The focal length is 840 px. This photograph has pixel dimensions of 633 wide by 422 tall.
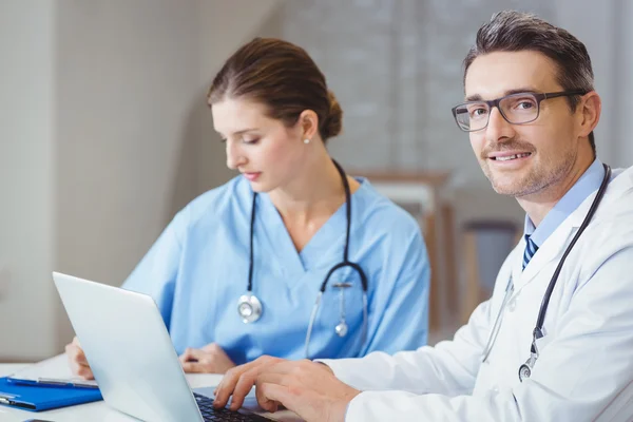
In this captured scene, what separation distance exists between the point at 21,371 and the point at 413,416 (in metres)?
0.73

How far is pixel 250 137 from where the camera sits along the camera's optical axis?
1730 mm

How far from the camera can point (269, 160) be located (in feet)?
5.70

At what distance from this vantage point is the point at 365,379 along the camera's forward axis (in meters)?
1.34

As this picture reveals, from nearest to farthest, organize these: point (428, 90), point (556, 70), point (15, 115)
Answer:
1. point (556, 70)
2. point (15, 115)
3. point (428, 90)

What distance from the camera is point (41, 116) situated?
283cm

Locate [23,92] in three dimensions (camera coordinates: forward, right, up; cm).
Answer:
(281, -98, 40)

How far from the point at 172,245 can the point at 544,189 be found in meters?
0.90

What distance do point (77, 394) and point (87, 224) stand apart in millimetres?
1950

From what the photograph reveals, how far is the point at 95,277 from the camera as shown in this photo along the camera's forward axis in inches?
127

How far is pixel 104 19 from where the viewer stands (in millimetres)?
3225

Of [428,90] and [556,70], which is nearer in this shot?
[556,70]

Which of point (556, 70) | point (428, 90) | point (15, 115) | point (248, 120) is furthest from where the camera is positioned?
point (428, 90)

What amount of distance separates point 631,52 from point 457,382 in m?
2.93

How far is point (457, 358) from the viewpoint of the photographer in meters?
1.40

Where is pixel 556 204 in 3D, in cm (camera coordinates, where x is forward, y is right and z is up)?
(121, 35, 1)

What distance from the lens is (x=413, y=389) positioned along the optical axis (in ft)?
4.45

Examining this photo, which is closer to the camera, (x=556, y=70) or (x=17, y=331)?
(x=556, y=70)

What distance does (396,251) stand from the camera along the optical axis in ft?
5.75

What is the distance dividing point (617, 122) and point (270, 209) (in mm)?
2531

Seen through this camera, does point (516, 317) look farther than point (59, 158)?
No

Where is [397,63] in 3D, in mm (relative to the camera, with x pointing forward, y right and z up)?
(4824, 465, 848)

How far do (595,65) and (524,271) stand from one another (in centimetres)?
300
